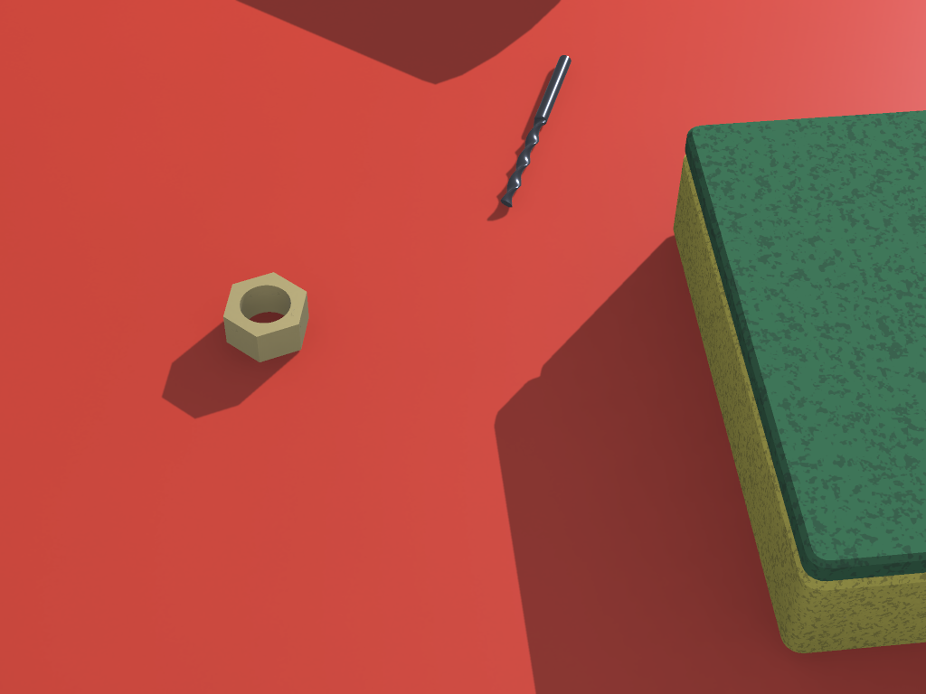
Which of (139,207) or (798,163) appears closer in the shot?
(798,163)

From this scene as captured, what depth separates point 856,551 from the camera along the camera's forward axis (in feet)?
1.00

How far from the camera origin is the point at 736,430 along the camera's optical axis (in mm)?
349

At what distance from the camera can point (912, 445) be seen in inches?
12.58

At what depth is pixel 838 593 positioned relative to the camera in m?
0.31

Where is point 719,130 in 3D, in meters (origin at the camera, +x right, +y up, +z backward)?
(0.054, 0.046, -0.374)

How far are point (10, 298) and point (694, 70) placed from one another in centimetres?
17.4

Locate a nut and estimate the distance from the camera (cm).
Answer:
(264,300), 37.7 cm

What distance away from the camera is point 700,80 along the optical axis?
0.43 meters

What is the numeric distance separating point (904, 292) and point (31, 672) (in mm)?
181

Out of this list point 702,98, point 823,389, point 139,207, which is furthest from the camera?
point 702,98

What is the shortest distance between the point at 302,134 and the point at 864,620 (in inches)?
7.05

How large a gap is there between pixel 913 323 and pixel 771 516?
0.158ft

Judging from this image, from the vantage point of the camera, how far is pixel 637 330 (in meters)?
0.38

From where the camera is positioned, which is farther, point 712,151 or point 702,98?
point 702,98

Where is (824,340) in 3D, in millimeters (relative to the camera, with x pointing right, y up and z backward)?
(69, 1, -336)

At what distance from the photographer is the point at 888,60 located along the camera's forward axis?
0.44 meters

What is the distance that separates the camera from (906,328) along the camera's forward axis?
33.8 centimetres
